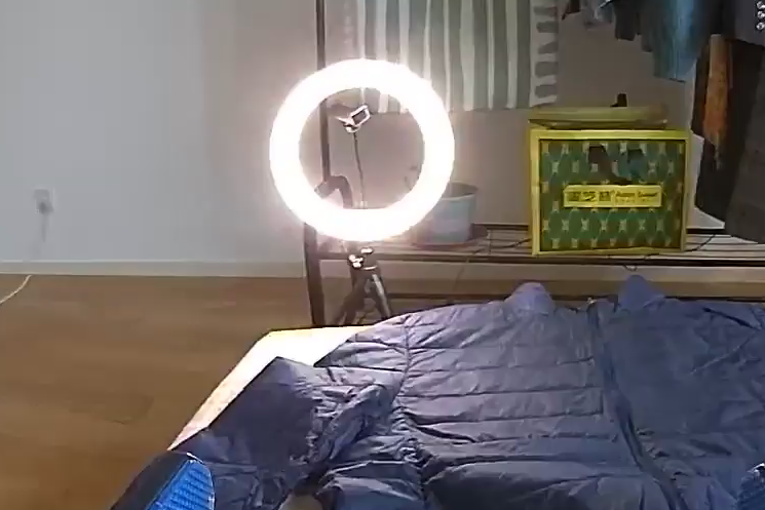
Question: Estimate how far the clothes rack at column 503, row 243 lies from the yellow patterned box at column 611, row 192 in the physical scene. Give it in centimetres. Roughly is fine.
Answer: 28 cm

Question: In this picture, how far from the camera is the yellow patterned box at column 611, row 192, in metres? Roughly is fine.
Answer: 1.28 m

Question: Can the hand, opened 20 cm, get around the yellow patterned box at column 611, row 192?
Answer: no

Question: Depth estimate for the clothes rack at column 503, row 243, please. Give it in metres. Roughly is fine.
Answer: 1.44 m

